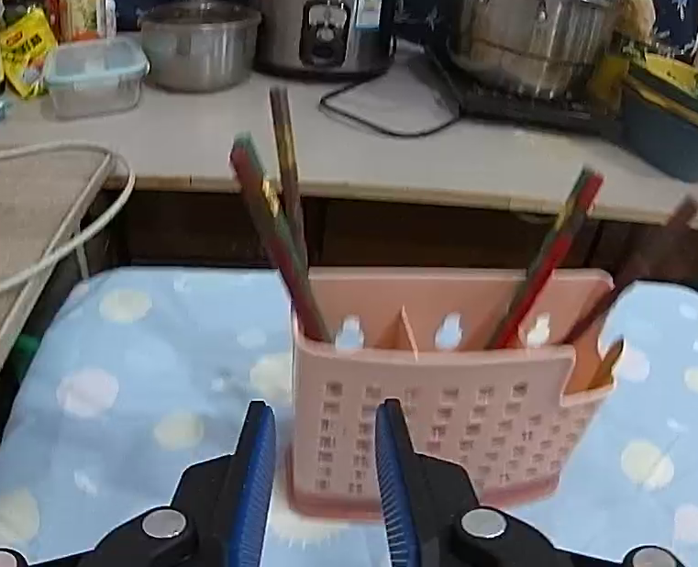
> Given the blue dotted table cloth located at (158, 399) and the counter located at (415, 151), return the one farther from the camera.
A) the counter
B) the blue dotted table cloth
A
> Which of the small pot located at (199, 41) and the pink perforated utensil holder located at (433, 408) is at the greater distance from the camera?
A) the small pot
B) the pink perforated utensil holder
A
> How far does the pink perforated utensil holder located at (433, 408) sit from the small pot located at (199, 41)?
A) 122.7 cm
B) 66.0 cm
B
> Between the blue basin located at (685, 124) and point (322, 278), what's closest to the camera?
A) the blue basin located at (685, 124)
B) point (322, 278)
B
